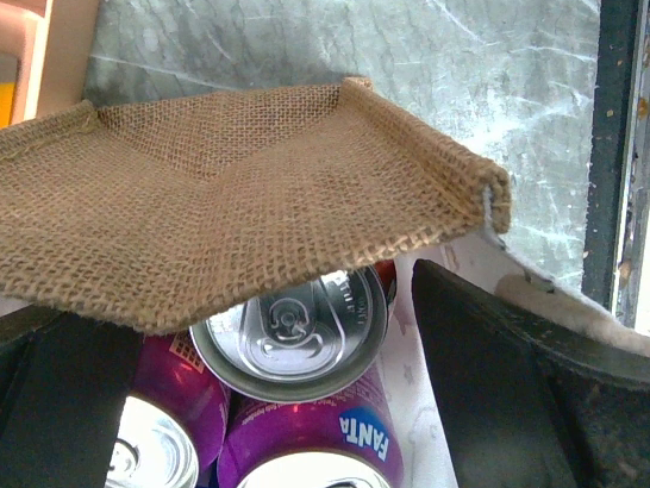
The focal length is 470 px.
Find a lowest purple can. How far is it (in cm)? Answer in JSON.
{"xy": [333, 443], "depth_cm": 14.4}
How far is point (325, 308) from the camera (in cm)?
12.5
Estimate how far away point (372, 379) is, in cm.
17.6
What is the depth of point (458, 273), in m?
0.124
